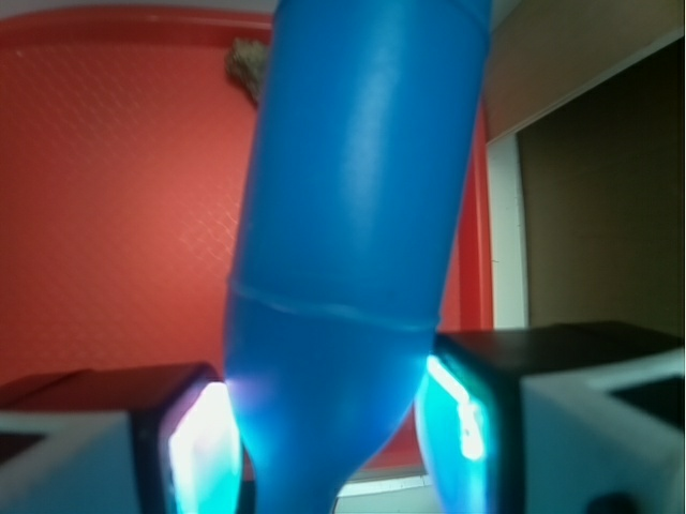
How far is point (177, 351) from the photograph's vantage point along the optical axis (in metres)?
0.23

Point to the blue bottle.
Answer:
(354, 236)
